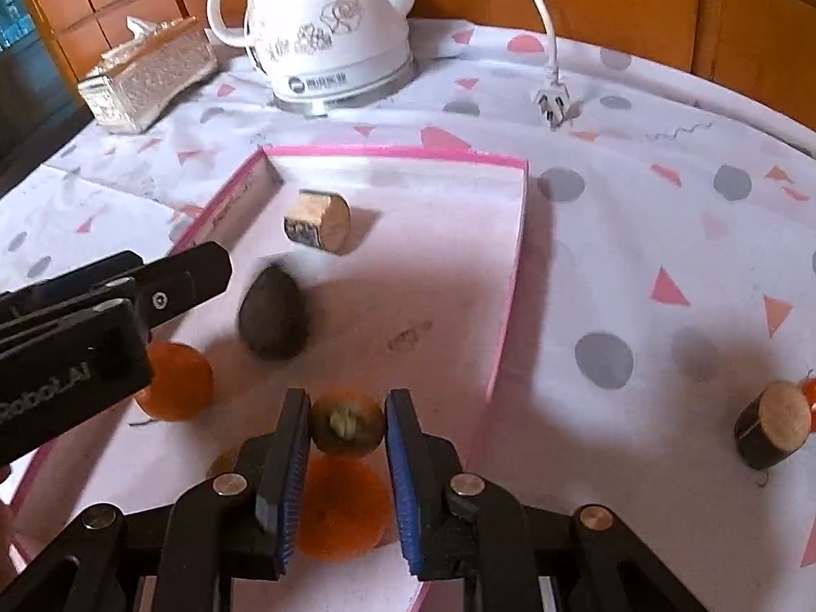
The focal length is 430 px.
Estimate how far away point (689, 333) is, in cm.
16.5
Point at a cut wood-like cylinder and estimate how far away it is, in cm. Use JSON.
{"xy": [318, 222], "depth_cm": 22.6}
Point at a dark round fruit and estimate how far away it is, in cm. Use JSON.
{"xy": [275, 307], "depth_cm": 20.0}
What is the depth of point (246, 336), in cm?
20.8
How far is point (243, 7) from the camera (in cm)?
54.3
